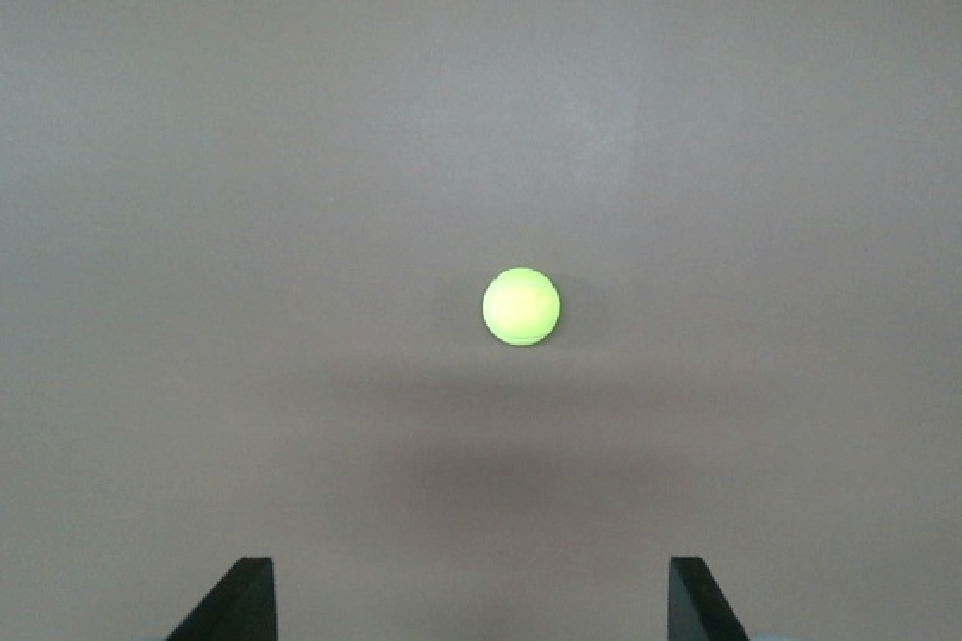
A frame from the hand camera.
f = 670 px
> I want to know the distance between the gripper fingertips and the yellow-green tennis ball. (in metres) Round it.
0.40 m.
